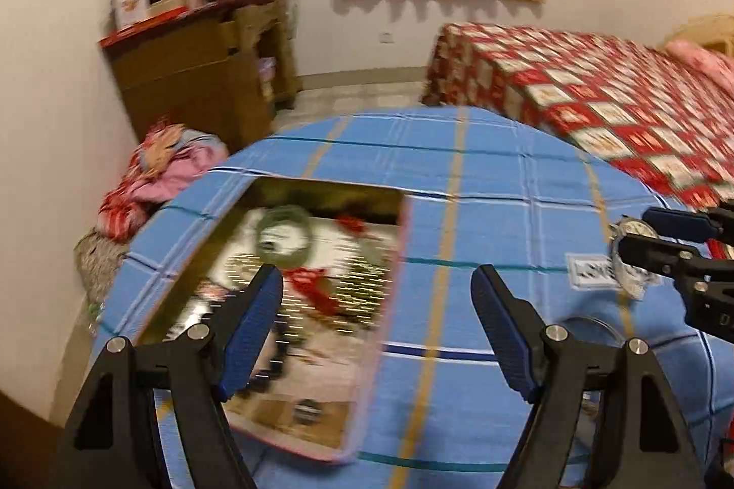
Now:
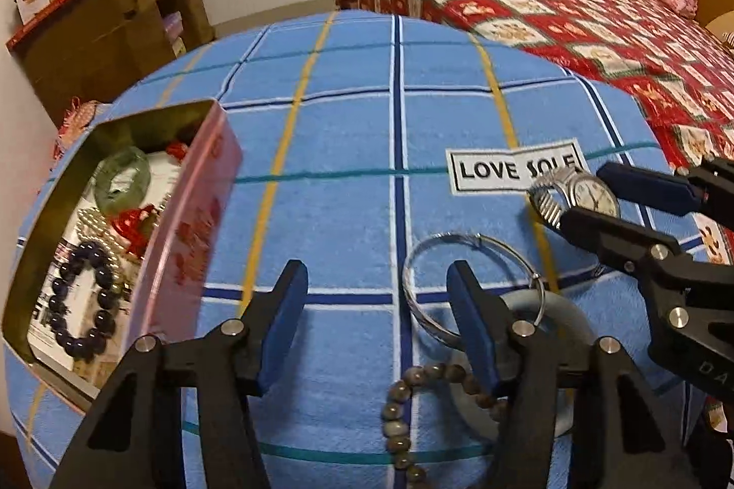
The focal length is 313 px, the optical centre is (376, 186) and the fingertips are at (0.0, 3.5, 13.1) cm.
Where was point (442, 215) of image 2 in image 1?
[566, 303]
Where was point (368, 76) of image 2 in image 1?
[507, 183]
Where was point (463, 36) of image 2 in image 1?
[571, 151]
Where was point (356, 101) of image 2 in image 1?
[501, 207]
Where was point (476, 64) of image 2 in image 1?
[585, 181]
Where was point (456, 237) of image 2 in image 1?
[575, 319]
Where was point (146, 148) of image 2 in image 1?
[310, 210]
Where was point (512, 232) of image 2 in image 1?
[609, 315]
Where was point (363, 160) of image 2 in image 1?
[511, 257]
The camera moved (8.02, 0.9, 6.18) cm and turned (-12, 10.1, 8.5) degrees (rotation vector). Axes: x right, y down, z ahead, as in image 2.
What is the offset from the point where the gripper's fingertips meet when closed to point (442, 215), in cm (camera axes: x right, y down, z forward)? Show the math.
Same point in image 1: (566, 303)
Lens distortion: too large to triangulate
Depth ≈ 16.9 cm
Right of the camera = (x − centre x) × depth ÷ focal length = (442 − 376) × 16.9 ÷ 313 = 3.6 cm
Down from the camera = (y − centre y) × depth ÷ focal length = (215 − 186) × 16.9 ÷ 313 = 1.6 cm
From the fingertips = (right, down, depth) − fingertips = (3.6, 1.6, 16.9) − (0.0, 3.5, 13.1) = (3.6, -1.9, 3.8) cm
Would the fingertips close on that exact spot? no
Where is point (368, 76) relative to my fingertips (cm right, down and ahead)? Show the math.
Same point in image 1: (507, 183)
Lens distortion: too large to triangulate
Depth ≈ 25.0 cm
Right of the camera ≈ -0.7 cm
Down from the camera ≈ -9.3 cm
From the fingertips = (right, down, depth) − fingertips = (-0.7, -9.3, 25.0) − (0.0, 3.5, 13.1) = (-0.7, -12.8, 11.9) cm
Would the fingertips close on that exact spot? no
